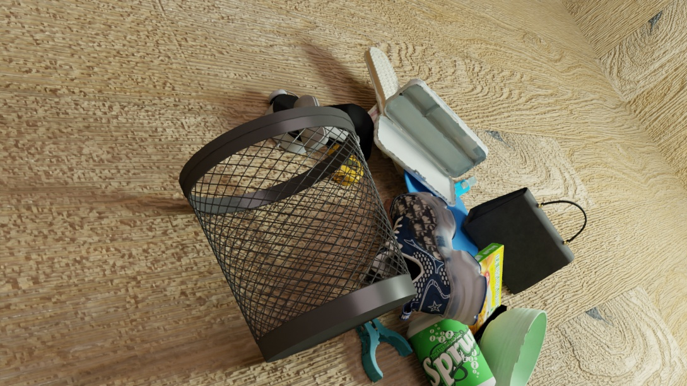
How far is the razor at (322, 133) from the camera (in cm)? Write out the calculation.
Opposite edges: (299, 134), (356, 134)
Actual size across the view ≈ 8.9 cm
Apparent size = 356 - 299 = 57 px
Focal length ≈ 580 px
Depth = focal length * actual size / apparent size = 580 * 8.9 / 57 = 90.6 cm
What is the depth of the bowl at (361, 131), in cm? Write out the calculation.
Opposite edges: (333, 105), (369, 159)
Actual size across the view ≈ 11.3 cm
Apparent size = sqrt((369 - 333)^2 + (159 - 105)^2) = 65 px
Depth = focal length * actual size / apparent size = 580 * 11.3 / 65 = 100.8 cm
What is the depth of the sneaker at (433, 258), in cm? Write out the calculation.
Opposite edges: (405, 193), (405, 320)
Actual size across the view ≈ 18.5 cm
Apparent size = 320 - 193 = 127 px
Depth = focal length * actual size / apparent size = 580 * 18.5 / 127 = 84.5 cm
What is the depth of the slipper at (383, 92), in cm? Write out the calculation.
Opposite edges: (385, 54), (396, 169)
Actual size across the view ≈ 21.9 cm
Apparent size = sqrt((396 - 385)^2 + (169 - 54)^2) = 116 px
Depth = focal length * actual size / apparent size = 580 * 21.9 / 116 = 109.5 cm
